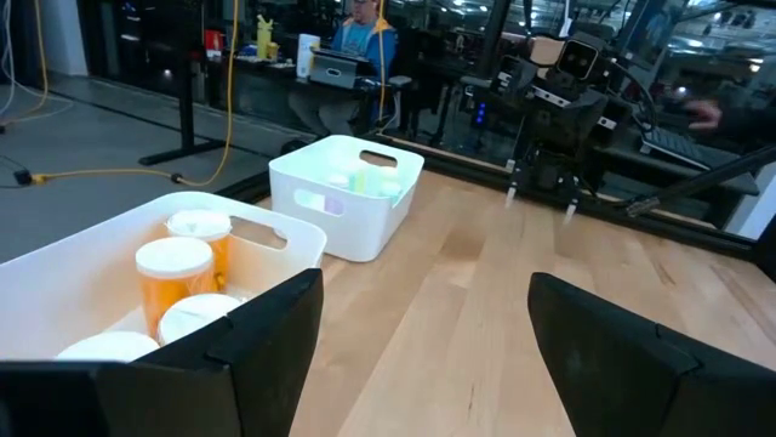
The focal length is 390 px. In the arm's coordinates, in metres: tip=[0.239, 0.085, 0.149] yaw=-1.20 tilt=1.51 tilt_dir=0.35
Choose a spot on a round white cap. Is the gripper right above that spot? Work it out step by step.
Round white cap: at (200, 308)
Spot straight below the gripper: below the picture
Error right in the picture: about -0.098 m
Error up in the picture: about 0.083 m
Picture right, in the arm's axes = (cos(yaw), sin(yaw)) = (cos(-1.20), sin(-1.20)) = (0.362, -0.932)
Picture up, in the arm's axes = (-sin(yaw), cos(yaw)) = (0.932, 0.362)
Move = error right * picture right + error up * picture up = -0.098 * (0.362, -0.932) + 0.083 * (0.932, 0.362) = (0.042, 0.121) m
Target = tip + move = (0.239, 0.085) + (0.042, 0.121) = (0.281, 0.206) m
Length of the move = sqrt(0.042^2 + 0.121^2) = 0.128 m
Lined up (within 0.02 m)? 0.128 >= 0.02, so no
